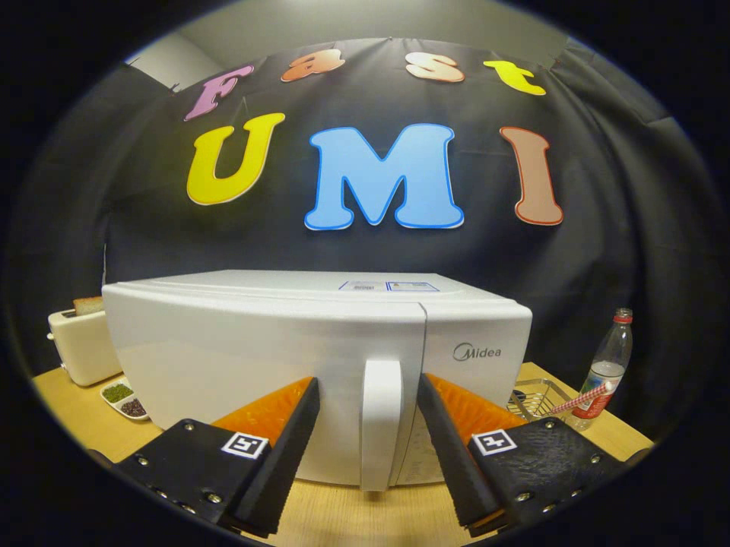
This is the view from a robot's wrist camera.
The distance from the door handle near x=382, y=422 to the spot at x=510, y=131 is 68.1 cm.
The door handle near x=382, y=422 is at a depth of 10.3 cm.
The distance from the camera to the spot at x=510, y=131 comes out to 43.0 cm.
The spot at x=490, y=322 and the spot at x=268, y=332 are 12.7 cm apart.
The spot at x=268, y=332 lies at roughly 13.2 cm from the camera.
